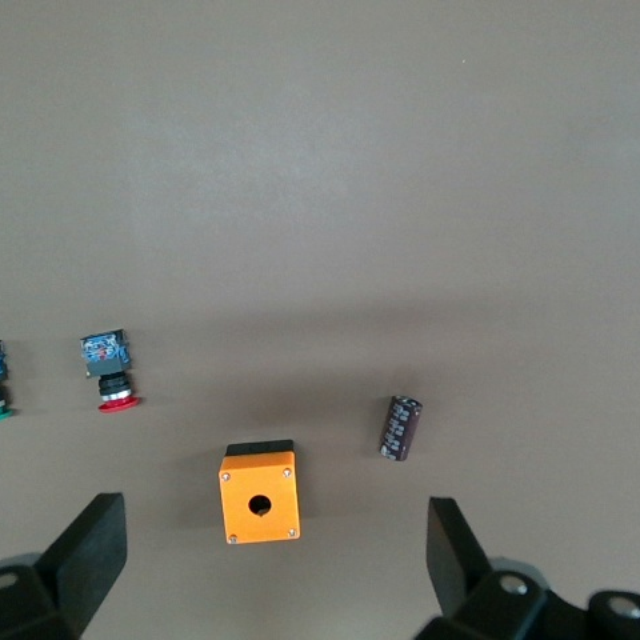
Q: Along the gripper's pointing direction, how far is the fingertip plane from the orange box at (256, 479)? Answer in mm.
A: Approximately 321mm
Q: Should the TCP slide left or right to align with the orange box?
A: Left
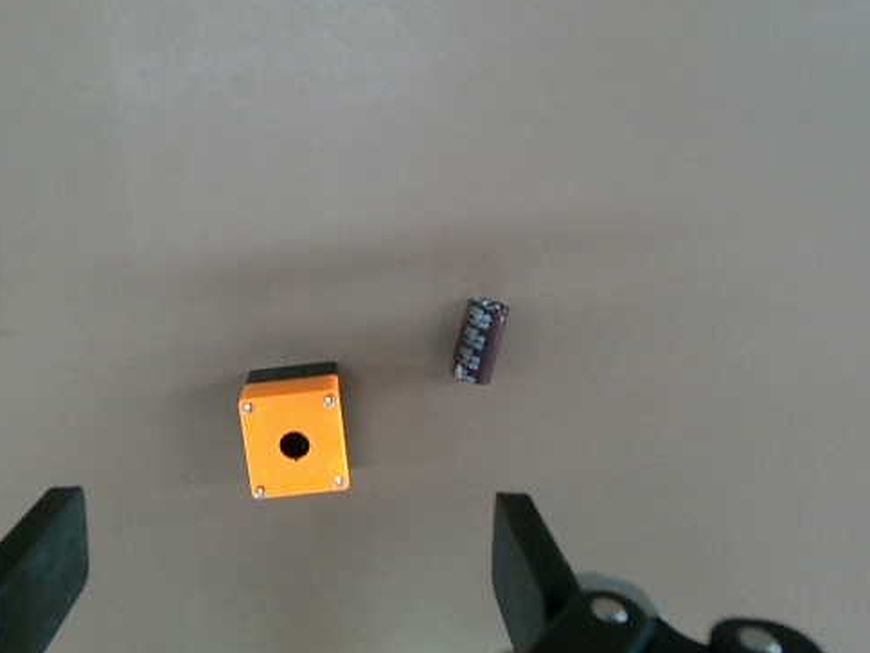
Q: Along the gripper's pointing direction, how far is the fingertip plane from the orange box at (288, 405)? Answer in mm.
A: Approximately 331mm
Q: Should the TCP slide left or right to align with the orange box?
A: Left
